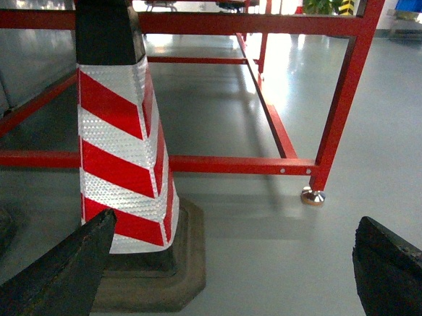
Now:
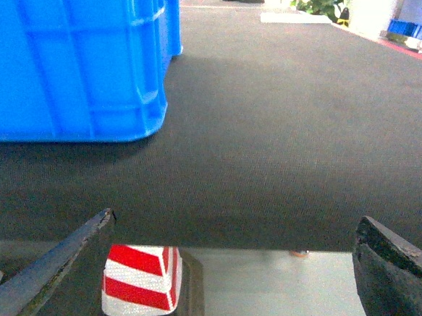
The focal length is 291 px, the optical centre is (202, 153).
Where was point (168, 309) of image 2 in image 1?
[161, 244]
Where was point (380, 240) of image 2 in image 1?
on the gripper
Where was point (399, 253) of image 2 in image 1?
on the gripper
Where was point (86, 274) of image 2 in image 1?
on the gripper
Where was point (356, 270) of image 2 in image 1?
on the gripper
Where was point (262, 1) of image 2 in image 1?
out of view
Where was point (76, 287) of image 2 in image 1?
on the gripper
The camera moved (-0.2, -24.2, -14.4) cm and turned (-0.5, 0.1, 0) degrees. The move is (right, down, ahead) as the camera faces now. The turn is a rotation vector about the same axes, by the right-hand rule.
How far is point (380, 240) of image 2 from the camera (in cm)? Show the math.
In image 1: it moves with the camera, so can't triangulate
Estimated depth ≈ 8.6 cm
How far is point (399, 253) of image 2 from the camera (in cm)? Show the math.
In image 1: it moves with the camera, so can't triangulate
Estimated depth ≈ 7.8 cm
